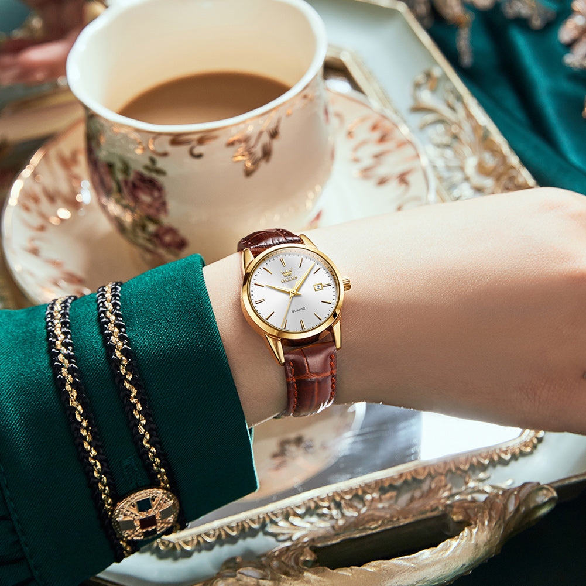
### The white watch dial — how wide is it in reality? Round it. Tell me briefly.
Somewhere near 3 centimetres.

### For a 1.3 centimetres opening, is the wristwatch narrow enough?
No

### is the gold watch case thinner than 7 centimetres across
Yes

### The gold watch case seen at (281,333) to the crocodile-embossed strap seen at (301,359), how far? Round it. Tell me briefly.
approx 1 centimetre

